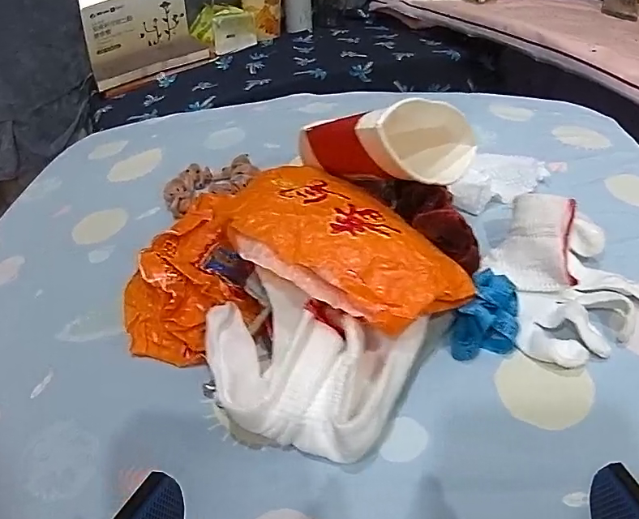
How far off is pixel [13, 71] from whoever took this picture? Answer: 78.2 cm
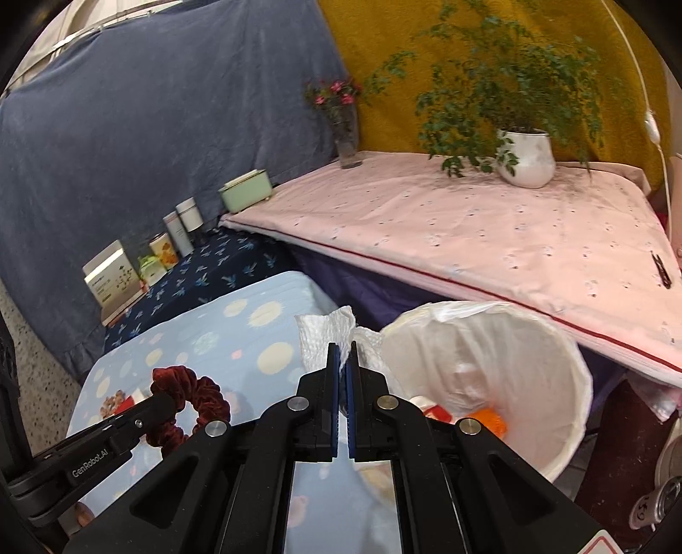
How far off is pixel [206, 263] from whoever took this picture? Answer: 80.2 cm
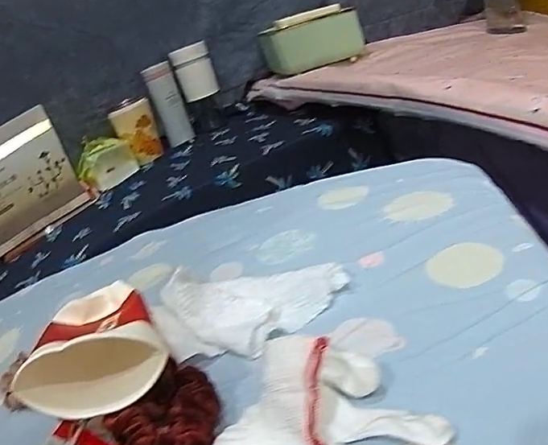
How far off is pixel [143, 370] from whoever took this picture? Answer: 24.6 cm
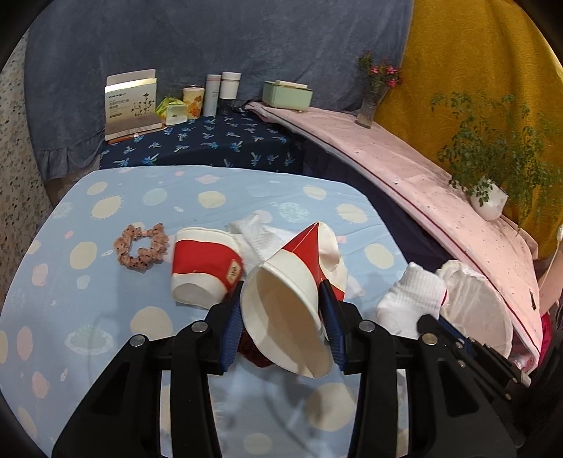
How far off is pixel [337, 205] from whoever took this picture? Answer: 40.4 cm
